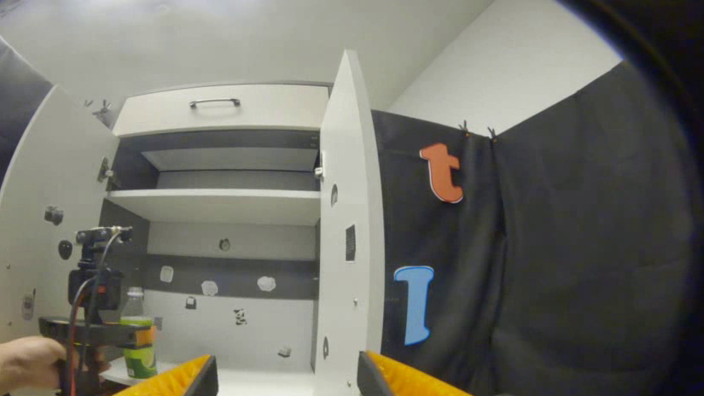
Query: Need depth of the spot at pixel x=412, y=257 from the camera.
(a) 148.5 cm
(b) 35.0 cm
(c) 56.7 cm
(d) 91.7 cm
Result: d
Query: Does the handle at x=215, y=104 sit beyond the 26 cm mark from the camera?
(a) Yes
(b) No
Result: a
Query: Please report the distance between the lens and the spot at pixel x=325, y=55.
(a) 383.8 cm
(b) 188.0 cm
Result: b
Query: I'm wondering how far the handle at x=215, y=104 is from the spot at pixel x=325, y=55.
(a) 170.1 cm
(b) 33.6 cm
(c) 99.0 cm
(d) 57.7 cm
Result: a
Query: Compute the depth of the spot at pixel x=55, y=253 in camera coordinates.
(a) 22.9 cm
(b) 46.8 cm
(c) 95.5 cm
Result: a
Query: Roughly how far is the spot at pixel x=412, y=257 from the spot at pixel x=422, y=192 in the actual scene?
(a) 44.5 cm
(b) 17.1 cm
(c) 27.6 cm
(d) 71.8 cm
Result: c
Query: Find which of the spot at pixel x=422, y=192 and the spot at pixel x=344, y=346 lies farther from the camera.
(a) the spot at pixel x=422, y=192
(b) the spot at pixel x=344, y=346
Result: a
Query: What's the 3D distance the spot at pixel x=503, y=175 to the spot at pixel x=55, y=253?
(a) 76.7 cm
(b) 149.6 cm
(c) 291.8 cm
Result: b
